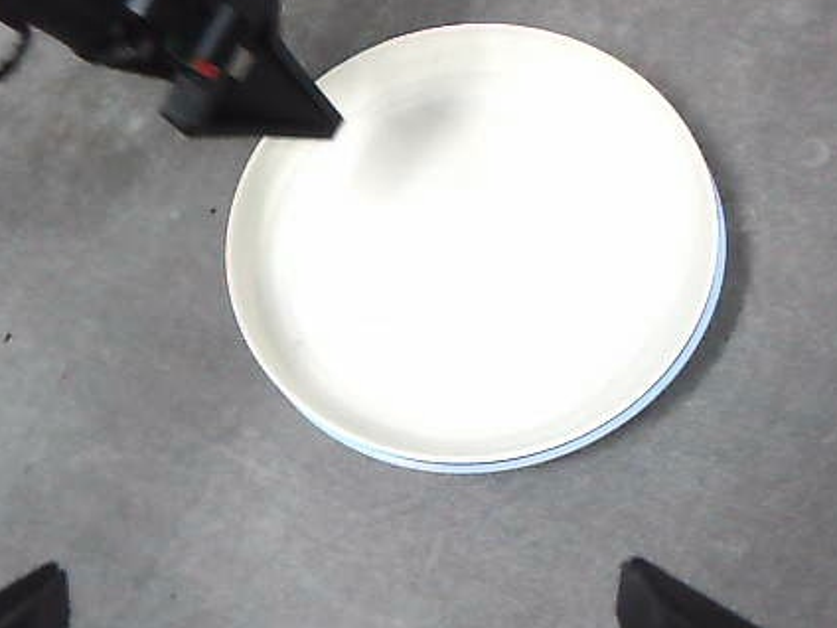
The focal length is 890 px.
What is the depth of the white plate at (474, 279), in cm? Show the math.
Real size ≈ 20.3 cm
Edge pixels: (308, 417), (645, 81)
Size in pixels = √((645 - 308)² + (417 - 81)²) = 476 px
Depth = focal length × real size / size in pixels = 890 × 20.3 / 476 = 38.0 cm
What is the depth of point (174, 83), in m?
0.337
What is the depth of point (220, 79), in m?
0.336
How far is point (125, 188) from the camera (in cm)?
46.7
